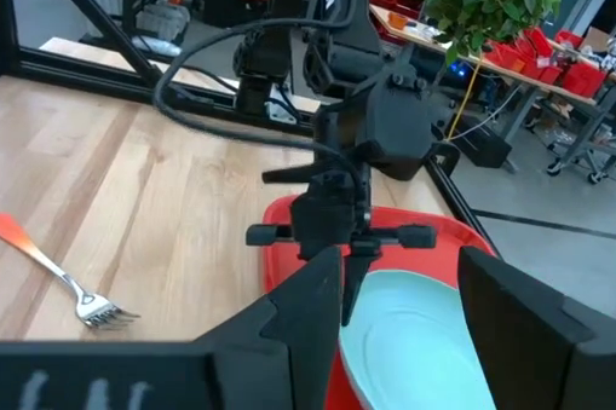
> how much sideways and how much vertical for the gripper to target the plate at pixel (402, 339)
About 3.3 cm to the right and 23.9 cm down.
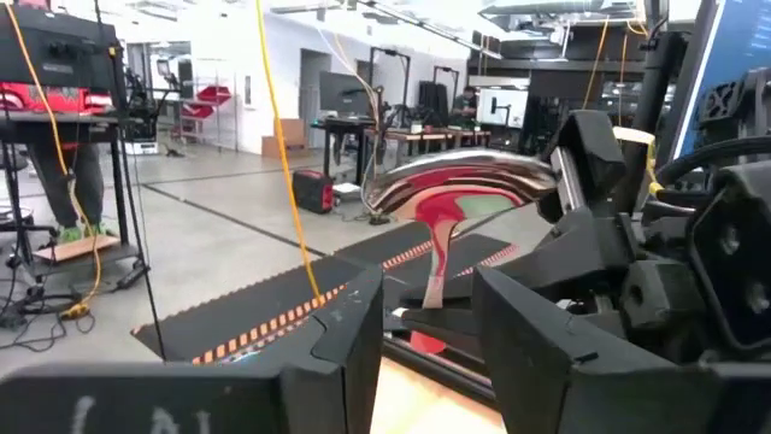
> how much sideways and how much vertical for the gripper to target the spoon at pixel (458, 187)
About 1.8 cm to the right and 1.4 cm up.
